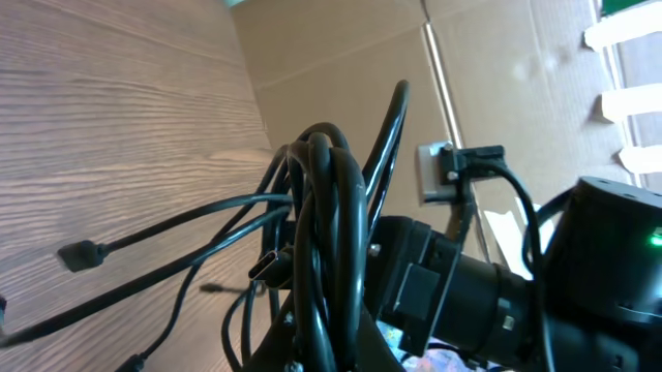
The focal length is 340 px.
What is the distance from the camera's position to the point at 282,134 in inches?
33.29

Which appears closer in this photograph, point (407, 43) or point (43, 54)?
point (43, 54)

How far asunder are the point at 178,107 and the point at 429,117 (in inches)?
19.97

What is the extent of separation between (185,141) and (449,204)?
494mm

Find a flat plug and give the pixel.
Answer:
(271, 268)

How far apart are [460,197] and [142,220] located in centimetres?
42.3

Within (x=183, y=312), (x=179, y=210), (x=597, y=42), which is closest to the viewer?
(x=183, y=312)

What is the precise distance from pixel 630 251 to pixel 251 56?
0.839 meters

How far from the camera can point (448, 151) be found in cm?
21.5

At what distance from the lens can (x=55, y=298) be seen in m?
0.342

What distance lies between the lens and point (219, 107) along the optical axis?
2.279 feet

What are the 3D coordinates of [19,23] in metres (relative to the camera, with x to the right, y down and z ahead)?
(-0.352, -0.184, 0.376)

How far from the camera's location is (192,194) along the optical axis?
561mm

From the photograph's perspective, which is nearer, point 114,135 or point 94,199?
point 94,199

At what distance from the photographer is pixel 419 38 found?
720 mm

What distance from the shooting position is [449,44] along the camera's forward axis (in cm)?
70.6

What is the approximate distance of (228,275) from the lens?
595 millimetres

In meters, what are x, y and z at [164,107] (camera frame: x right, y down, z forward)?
(-0.275, -0.130, 0.551)
